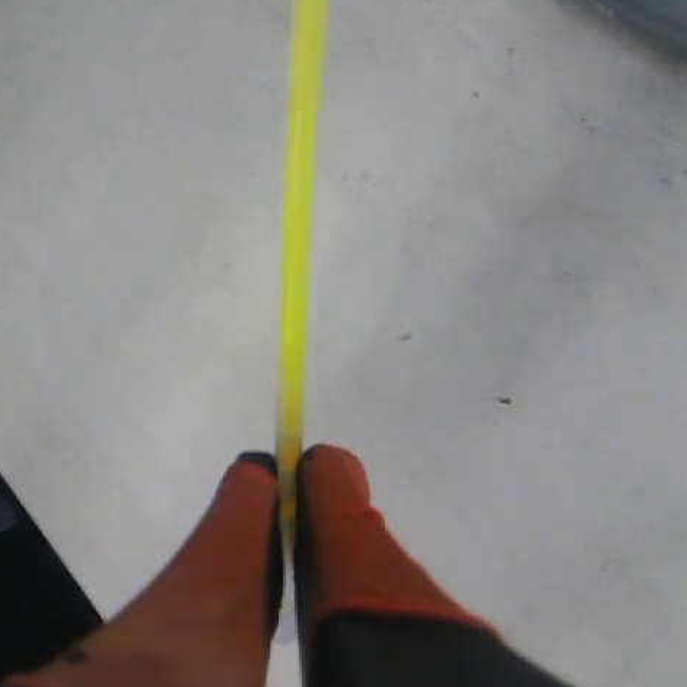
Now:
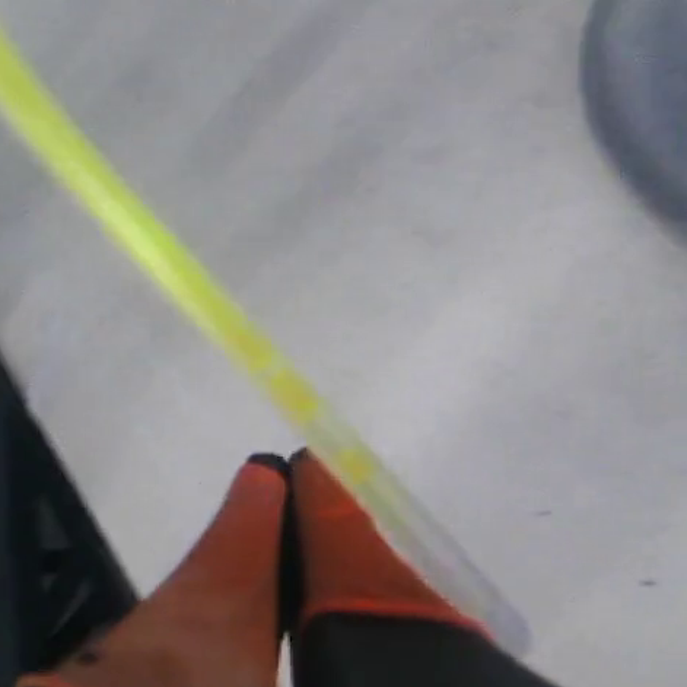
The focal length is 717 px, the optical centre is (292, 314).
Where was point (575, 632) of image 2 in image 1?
[444, 449]
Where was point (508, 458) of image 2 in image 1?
[377, 278]
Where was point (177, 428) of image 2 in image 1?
[23, 274]
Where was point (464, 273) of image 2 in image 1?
[328, 68]
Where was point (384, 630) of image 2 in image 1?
on the gripper
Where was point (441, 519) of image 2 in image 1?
[309, 349]
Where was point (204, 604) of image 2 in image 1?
on the gripper
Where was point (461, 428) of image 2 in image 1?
[328, 249]
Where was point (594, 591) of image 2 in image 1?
[463, 407]
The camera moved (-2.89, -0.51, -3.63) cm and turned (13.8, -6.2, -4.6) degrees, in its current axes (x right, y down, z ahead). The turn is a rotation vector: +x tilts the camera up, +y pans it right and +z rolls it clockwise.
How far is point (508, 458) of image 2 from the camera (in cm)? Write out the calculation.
In image 1: (377, 278)
Lens distortion: small
Corrected for the turn = (377, 278) rotated by (-13.8, 6.2, 4.6) degrees = (455, 464)
Shift in x = 455 - 508 = -53 px
Pixels from centre = 455 - 292 = 163 px
Depth = (focal length * move right - pixels from centre * move ahead) / shift = (717 * (-2.89) - 163 * (-3.63)) / (-53) = (-2072.13 - (-591.69)) / (-53) = -1480.44 / (-53) = 27.9 cm
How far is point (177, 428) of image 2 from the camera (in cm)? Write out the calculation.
In image 1: (23, 274)
Lens distortion: small
Corrected for the turn = (23, 274) rotated by (-13.8, 6.2, 4.6) degrees = (103, 429)
Shift in x = 103 - 177 = -74 px
Pixels from centre = 103 - 292 = -189 px
Depth = (focal length * move right - pixels from centre * move ahead) / shift = (717 * (-2.89) - (-189) * (-3.63)) / (-74) = (-2072.13 - 686.07) / (-74) = -2758.2 / (-74) = 37.3 cm
